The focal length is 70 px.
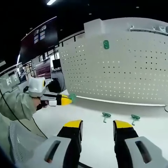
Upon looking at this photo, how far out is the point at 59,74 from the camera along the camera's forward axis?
2565 millimetres

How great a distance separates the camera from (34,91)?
223mm

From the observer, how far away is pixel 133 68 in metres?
0.268

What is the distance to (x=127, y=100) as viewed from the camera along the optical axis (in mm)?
339

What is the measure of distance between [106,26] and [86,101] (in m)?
2.969

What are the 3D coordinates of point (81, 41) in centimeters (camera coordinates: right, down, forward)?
(-2.5, -23.1, 35.8)

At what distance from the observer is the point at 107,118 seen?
0.301 meters

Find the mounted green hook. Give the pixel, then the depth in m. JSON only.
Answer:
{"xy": [106, 44], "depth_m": 0.294}

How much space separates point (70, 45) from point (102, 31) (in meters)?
2.568

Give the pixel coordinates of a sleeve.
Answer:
[13, 103]

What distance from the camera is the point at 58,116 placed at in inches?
14.69

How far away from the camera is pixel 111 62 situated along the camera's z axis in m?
0.316

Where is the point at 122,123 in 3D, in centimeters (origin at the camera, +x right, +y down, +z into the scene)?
(5.0, 5.4, 7.9)

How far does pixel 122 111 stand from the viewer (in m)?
0.307

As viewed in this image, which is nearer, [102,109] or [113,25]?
[102,109]

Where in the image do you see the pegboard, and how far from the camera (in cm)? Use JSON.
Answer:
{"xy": [127, 70], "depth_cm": 28.7}

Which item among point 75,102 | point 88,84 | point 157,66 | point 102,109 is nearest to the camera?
point 157,66

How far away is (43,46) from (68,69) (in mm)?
417

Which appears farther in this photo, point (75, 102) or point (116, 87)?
point (75, 102)

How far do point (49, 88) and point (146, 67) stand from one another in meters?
2.875
